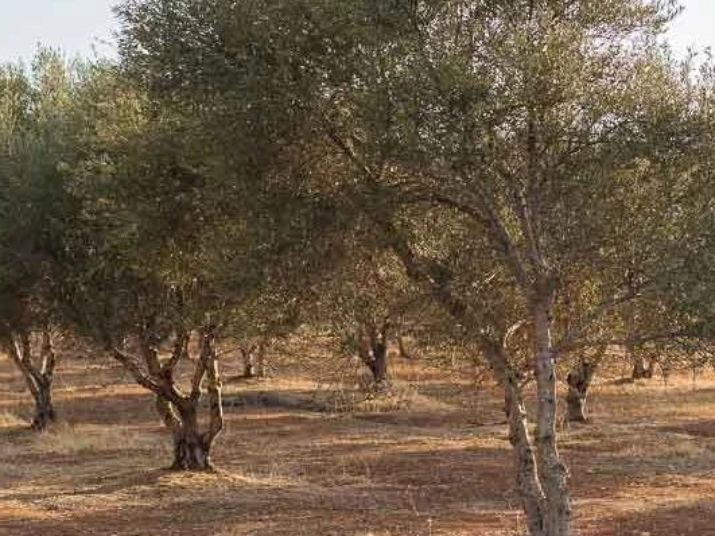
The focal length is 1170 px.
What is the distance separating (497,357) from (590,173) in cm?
351

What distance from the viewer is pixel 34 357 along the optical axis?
49.5 metres

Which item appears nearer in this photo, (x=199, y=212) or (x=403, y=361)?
(x=199, y=212)

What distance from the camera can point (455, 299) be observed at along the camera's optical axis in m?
19.1

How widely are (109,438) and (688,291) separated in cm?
2749

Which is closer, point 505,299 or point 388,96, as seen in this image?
point 388,96

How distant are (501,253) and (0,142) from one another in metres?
19.1

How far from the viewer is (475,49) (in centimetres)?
1717

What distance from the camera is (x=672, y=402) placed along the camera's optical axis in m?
55.2

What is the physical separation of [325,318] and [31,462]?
18735 millimetres

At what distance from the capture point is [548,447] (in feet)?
60.2

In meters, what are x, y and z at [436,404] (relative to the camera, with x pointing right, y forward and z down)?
(3.61, 53.05, 6.19)

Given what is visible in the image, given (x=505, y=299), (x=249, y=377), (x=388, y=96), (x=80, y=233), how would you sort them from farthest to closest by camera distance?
1. (x=249, y=377)
2. (x=80, y=233)
3. (x=505, y=299)
4. (x=388, y=96)

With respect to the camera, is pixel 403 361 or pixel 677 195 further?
pixel 403 361

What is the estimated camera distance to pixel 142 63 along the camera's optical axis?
1993 centimetres

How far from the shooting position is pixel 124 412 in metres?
50.8

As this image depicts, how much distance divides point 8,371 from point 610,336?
59.7 m

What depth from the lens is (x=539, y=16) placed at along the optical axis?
58.3 ft

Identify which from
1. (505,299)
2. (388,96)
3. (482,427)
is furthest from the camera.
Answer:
(482,427)

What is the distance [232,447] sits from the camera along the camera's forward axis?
128 feet

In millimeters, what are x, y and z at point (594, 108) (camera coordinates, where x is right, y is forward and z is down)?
(3558, 17399, -2396)

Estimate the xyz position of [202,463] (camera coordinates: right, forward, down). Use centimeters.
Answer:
(-420, 3210, 533)

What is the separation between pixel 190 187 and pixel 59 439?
19.1 m
